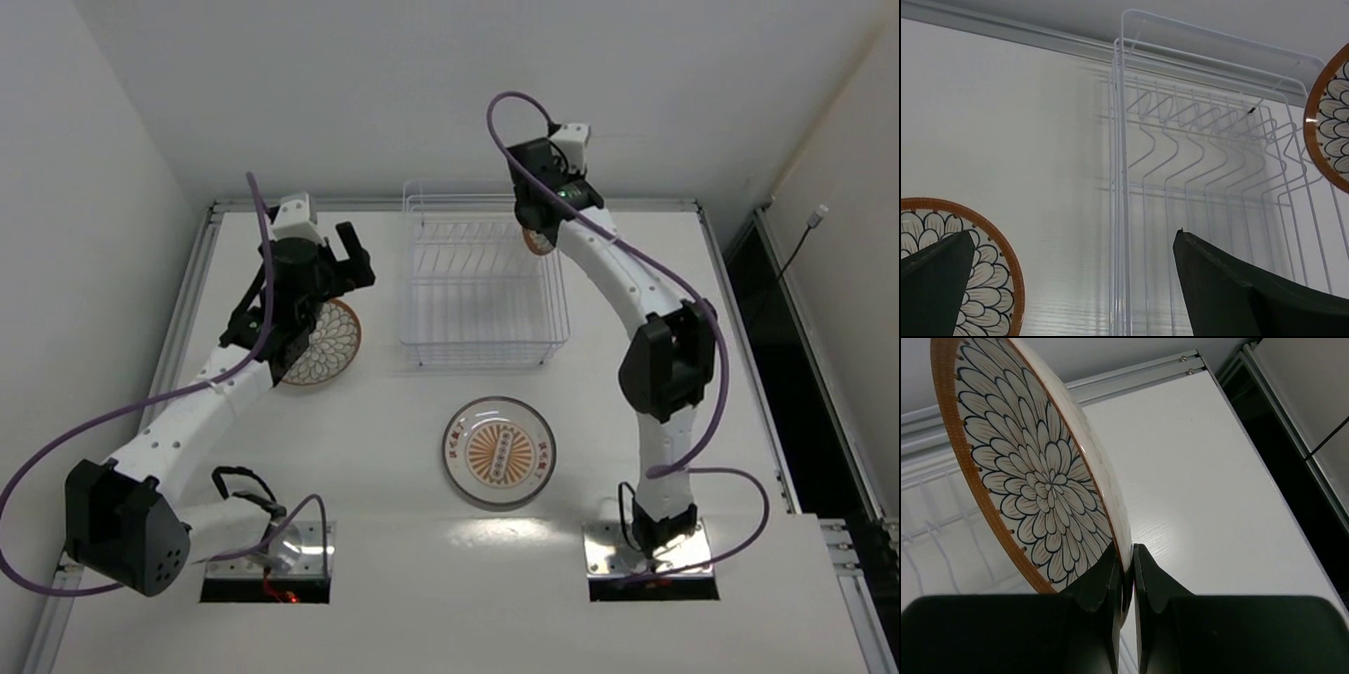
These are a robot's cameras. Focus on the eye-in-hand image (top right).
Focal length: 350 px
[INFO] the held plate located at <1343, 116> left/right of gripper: Right
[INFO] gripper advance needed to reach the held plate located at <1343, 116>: 21.8 centimetres
